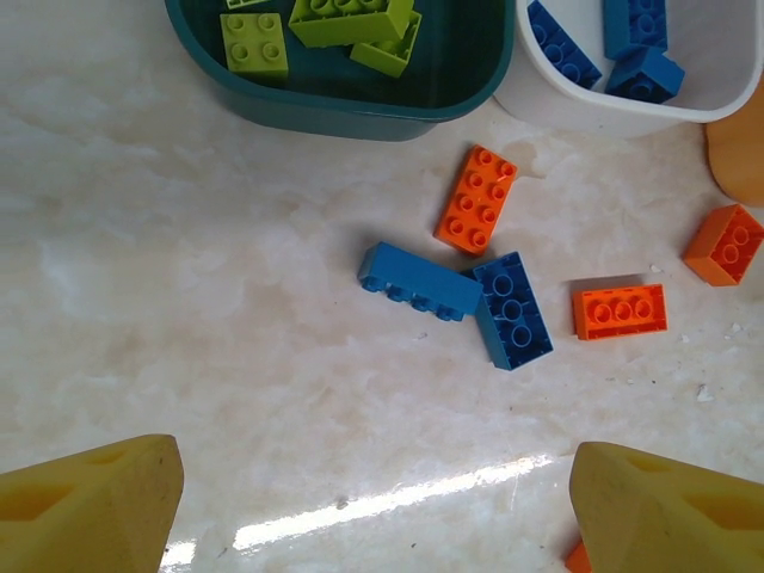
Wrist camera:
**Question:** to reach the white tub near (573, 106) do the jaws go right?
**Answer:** yep

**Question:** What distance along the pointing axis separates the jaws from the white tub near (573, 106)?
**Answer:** 21.1 cm or so.

